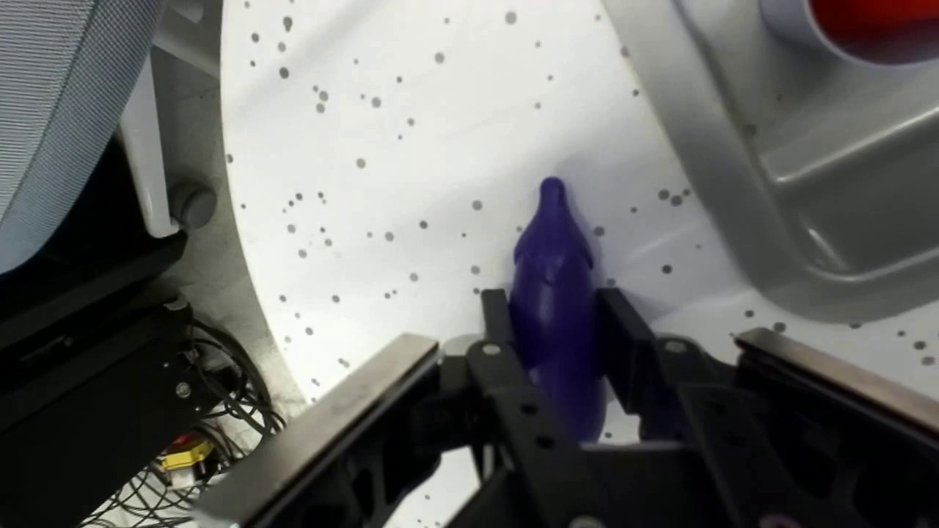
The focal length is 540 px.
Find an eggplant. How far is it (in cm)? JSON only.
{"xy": [556, 329], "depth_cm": 14.9}
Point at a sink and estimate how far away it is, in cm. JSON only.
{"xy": [708, 146], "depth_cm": 14.3}
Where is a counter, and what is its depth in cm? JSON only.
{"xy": [410, 169], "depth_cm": 17.6}
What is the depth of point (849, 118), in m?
0.140
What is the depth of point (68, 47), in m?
0.302
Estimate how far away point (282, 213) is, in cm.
19.5
